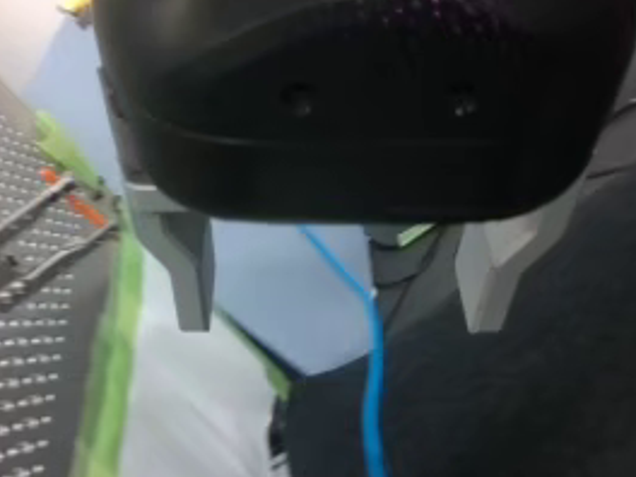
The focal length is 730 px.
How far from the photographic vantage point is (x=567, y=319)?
77.5 centimetres

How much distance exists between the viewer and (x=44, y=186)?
25.25 inches

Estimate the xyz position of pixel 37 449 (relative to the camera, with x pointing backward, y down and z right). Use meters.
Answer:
(-0.430, 0.127, -0.169)

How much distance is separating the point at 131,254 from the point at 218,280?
0.192m

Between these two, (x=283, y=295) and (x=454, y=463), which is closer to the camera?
(x=454, y=463)

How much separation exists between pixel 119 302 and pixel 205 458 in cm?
15.9

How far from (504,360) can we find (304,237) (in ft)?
1.416

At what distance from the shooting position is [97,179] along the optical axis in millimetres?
741

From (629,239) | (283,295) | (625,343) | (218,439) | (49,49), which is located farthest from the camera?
(283,295)

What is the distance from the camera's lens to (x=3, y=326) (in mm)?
470

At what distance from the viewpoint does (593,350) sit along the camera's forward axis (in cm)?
74.2

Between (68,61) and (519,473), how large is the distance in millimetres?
677

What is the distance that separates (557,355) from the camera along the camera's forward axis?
0.757 m

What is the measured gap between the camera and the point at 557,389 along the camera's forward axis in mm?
738

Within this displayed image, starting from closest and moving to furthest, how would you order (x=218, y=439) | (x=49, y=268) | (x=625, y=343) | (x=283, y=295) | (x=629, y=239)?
1. (x=49, y=268)
2. (x=218, y=439)
3. (x=625, y=343)
4. (x=629, y=239)
5. (x=283, y=295)

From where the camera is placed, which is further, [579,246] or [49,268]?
[579,246]

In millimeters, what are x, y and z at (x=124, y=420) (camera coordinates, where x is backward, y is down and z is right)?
(-533, 135, -144)

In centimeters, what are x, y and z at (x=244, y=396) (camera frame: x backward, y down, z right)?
(-79.9, 17.5, -8.1)

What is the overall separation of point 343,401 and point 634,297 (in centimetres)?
33.7

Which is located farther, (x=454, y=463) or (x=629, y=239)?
(x=629, y=239)

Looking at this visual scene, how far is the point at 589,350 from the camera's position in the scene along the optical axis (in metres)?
0.745

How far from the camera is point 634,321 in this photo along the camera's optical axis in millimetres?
738

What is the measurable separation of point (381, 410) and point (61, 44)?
582 mm
